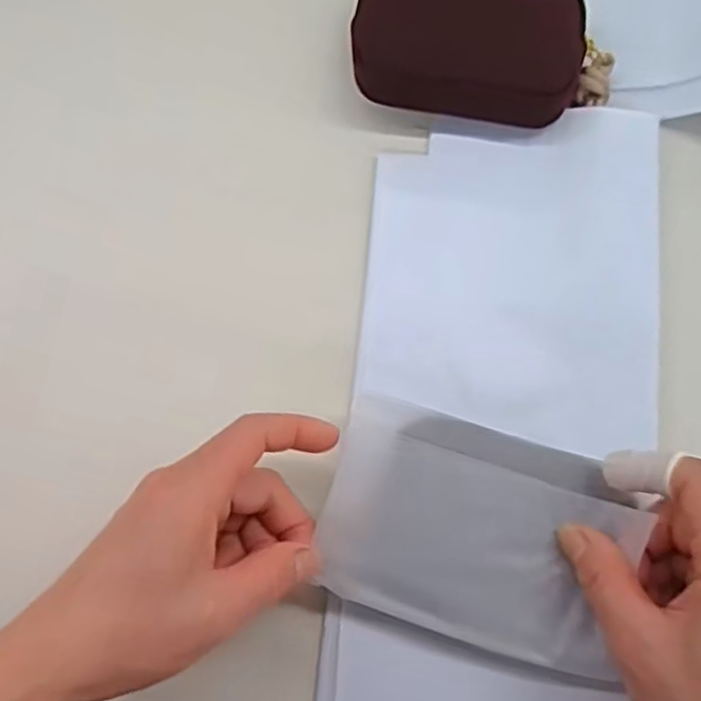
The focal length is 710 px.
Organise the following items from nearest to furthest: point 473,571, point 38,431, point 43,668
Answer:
point 43,668 → point 473,571 → point 38,431

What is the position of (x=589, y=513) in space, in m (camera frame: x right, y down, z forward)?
(0.101, 0.069, 0.291)

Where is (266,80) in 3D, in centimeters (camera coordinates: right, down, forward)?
(-4.8, -15.8, 43.4)

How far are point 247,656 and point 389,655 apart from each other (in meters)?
0.06

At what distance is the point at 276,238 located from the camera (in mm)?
432

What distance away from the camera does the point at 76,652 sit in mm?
233

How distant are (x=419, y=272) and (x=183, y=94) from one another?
19.5 centimetres

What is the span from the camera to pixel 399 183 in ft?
1.20

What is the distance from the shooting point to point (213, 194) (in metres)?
0.43

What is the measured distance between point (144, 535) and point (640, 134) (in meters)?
0.30

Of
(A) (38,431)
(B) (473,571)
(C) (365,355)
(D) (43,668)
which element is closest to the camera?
(D) (43,668)

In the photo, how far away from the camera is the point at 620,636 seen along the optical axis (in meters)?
0.25

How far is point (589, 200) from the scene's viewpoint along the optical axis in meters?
0.35

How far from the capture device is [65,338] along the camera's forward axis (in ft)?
1.30

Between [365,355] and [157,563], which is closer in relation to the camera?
[157,563]

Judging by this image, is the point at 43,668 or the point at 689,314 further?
the point at 689,314

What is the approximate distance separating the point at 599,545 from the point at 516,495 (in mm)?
40

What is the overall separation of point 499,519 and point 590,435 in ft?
0.19

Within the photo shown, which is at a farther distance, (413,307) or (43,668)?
(413,307)

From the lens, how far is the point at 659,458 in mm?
273

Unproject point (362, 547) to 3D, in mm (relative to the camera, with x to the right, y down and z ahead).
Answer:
(6, 85, 299)

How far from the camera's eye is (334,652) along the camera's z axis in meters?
0.31

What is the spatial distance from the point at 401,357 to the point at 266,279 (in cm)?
12.5
